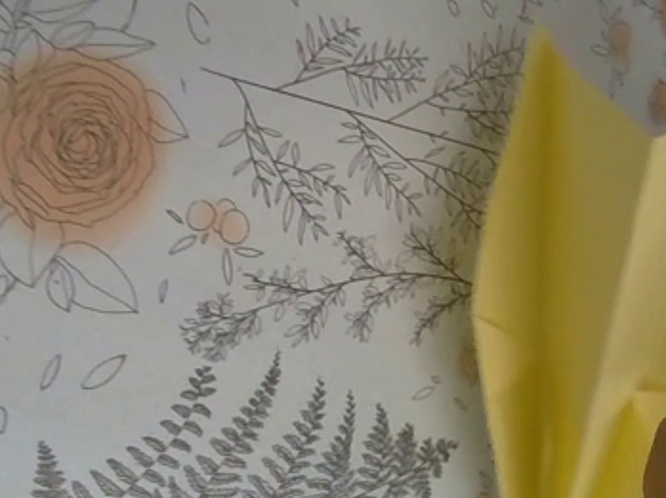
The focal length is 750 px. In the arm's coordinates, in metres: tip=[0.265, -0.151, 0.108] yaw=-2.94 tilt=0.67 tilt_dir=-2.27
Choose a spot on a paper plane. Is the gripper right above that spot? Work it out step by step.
Paper plane: at (628, 273)
Where the gripper would land: (53, 310)
Error right in the picture: about 0.129 m
Error up in the picture: about 0.003 m
Picture right, in the arm's axes = (cos(yaw), sin(yaw)) = (cos(-2.94), sin(-2.94)) = (-0.980, -0.200)
Picture up, in the arm's axes = (-sin(yaw), cos(yaw)) = (0.200, -0.980)
Move = error right * picture right + error up * picture up = 0.129 * (-0.980, -0.200) + 0.003 * (0.200, -0.980) = (-0.126, -0.029) m
Target = tip + move = (0.265, -0.151) + (-0.126, -0.029) = (0.139, -0.180) m
Length of the move = sqrt((-0.126)^2 + (-0.029)^2) = 0.129 m
Lined up (within 0.02 m)? 0.129 >= 0.02, so no
